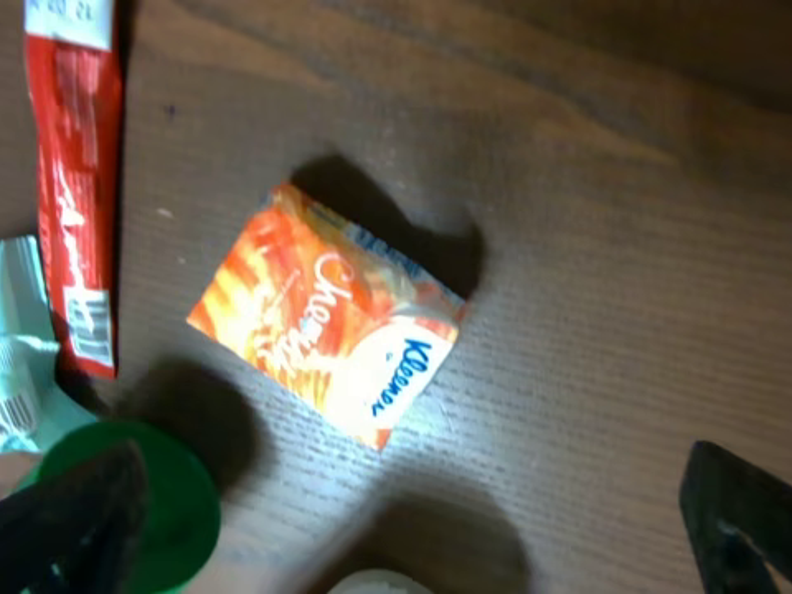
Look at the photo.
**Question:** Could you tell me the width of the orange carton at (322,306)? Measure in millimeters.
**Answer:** 68

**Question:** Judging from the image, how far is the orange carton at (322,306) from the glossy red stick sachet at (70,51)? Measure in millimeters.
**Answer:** 113

